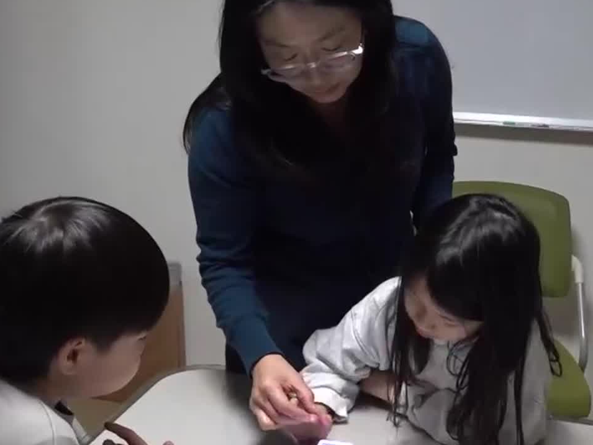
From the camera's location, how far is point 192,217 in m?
2.78

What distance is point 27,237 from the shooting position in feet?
2.93

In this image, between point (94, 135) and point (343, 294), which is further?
point (94, 135)

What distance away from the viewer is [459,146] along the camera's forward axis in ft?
8.14

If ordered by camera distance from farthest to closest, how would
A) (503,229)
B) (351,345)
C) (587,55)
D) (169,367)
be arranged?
(169,367) → (587,55) → (351,345) → (503,229)

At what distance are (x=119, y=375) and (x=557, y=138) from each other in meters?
1.74

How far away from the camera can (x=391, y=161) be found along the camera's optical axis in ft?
4.27

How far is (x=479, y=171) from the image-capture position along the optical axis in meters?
2.47

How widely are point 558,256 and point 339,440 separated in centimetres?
117

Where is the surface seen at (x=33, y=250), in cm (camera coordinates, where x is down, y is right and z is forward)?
(3, -26, 89)

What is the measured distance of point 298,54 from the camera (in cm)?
116

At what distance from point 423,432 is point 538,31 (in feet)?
4.74

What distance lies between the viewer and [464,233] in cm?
105

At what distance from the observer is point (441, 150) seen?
144cm

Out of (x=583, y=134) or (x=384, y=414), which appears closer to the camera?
(x=384, y=414)

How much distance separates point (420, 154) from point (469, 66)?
1.15m

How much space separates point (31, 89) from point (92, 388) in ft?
6.88

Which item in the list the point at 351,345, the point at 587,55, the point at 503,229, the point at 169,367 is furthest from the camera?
the point at 169,367

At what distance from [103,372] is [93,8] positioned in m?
2.00

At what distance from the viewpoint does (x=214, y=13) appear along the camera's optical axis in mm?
2612

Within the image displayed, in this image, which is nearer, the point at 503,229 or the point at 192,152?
the point at 503,229

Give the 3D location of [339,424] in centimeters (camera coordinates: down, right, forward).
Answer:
(29, 6, 125)

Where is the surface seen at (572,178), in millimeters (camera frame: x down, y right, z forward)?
(-121, 754, 2410)
